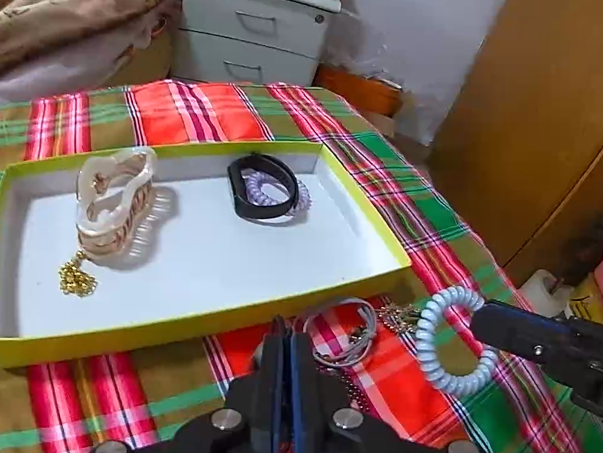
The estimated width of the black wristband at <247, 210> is 54mm.
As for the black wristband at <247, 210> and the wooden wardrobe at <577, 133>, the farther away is the wooden wardrobe.
